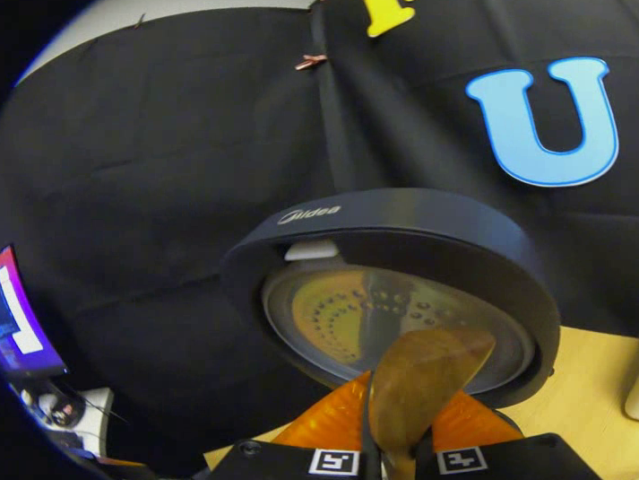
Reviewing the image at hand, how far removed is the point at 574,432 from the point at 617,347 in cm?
24.2

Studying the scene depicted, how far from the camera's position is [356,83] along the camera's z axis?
36.56 inches

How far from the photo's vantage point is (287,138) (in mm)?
999

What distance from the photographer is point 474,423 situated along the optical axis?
0.072m

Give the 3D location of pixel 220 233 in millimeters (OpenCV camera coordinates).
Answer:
(-322, -23, 888)

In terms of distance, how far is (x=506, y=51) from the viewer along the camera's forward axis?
437mm

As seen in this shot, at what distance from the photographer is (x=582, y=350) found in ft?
1.150

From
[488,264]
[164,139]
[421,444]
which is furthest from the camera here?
[164,139]

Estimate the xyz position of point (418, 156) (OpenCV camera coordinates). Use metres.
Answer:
(0.286, -0.290, 0.796)

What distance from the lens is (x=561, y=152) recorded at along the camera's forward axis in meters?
0.432

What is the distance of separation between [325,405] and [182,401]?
970 millimetres

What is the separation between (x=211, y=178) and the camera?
0.870 metres

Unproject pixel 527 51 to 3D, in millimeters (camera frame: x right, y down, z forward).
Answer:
(434, -519, 391)

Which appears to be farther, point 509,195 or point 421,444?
point 509,195

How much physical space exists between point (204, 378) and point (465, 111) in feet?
3.944

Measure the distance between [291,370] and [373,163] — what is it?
90.3cm

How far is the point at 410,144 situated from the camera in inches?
31.76

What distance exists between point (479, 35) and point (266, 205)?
2.885 feet

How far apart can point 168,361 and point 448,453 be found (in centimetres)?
95.5

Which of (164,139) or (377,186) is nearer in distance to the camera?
(164,139)

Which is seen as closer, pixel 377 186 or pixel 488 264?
pixel 488 264

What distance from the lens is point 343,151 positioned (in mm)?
1051

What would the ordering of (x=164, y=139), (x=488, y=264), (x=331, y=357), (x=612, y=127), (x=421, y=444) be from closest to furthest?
(x=421, y=444)
(x=488, y=264)
(x=331, y=357)
(x=612, y=127)
(x=164, y=139)
